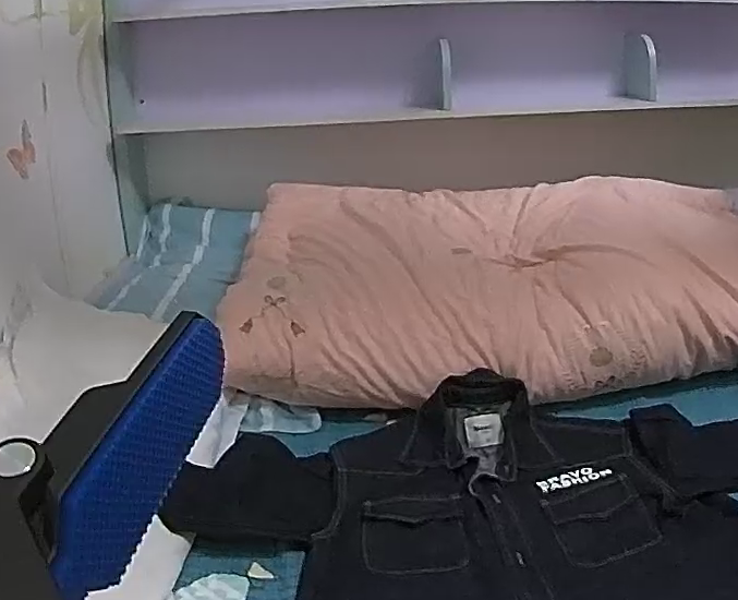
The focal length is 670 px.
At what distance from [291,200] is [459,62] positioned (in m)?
0.488

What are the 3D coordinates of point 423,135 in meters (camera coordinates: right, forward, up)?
(0.120, 1.461, 0.367)

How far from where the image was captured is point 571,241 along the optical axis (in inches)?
41.97

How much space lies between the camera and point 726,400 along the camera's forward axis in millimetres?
955

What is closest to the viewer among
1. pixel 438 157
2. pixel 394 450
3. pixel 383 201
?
pixel 394 450

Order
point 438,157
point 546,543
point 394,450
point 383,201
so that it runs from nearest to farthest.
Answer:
point 546,543 → point 394,450 → point 383,201 → point 438,157

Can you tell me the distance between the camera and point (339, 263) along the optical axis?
3.564ft

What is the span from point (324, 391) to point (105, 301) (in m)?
0.538

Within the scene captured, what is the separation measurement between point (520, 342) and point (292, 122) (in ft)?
2.430

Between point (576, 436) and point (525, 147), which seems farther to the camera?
point (525, 147)

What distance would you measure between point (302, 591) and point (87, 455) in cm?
68.0

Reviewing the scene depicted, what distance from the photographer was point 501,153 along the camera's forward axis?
1.467 metres

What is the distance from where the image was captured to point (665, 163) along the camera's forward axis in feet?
4.768

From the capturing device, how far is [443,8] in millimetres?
1343

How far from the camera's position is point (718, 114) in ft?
4.569

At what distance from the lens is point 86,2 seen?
1230mm

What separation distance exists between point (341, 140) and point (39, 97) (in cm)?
68.4

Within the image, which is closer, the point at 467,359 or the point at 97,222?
the point at 467,359

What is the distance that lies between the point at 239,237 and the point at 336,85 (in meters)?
0.403

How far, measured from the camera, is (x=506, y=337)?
0.974 meters

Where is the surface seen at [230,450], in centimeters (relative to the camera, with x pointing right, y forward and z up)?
(-18.6, 86.4, -20.4)

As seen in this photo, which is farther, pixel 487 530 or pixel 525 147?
pixel 525 147

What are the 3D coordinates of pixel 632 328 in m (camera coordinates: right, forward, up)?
(0.387, 0.944, -0.054)
